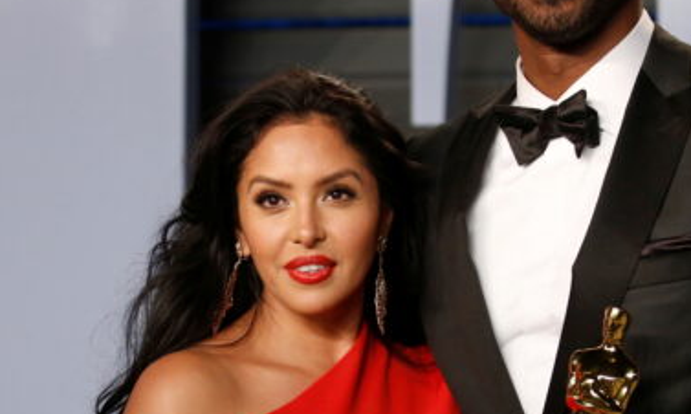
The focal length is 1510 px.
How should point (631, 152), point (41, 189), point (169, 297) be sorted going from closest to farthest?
point (631, 152)
point (169, 297)
point (41, 189)

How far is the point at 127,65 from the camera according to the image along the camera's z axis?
3.36m

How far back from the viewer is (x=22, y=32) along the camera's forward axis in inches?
135

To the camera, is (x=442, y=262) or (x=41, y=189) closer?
(x=442, y=262)

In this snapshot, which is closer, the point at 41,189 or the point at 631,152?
the point at 631,152

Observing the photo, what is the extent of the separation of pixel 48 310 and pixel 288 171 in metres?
1.29

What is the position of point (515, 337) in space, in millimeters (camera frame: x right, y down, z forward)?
(244, 187, 2155)

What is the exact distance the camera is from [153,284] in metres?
2.54

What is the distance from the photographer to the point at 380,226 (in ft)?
7.69

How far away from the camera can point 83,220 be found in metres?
3.40

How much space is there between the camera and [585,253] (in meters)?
2.06

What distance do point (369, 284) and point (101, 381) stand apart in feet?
3.81

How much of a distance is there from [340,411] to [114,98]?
1333 mm

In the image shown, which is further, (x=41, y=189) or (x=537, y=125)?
(x=41, y=189)

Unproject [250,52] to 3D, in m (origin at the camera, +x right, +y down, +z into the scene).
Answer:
(-0.23, -0.37, 3.62)

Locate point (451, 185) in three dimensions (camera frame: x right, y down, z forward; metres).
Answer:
(0.17, -0.03, 2.34)

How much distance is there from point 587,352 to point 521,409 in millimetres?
295

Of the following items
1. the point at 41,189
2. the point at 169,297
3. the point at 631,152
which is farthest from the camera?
the point at 41,189

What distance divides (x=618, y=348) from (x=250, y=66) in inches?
75.9

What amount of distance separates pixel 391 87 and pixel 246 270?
1.18 metres

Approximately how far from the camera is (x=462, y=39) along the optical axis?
11.5 ft

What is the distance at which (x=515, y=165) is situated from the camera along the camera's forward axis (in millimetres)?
2279

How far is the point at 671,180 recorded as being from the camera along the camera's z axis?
2.07 m
